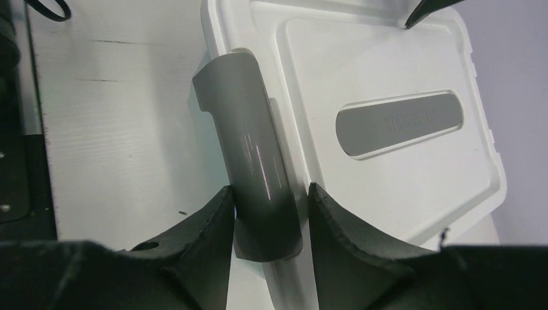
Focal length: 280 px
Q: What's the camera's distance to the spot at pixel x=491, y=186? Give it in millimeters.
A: 268
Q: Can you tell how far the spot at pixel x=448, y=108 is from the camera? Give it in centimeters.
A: 24.9
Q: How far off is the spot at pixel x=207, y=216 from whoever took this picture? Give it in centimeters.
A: 9.9
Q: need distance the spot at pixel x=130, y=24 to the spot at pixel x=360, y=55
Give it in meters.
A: 0.230
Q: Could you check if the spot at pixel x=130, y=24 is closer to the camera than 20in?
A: yes
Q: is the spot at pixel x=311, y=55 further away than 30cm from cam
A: no
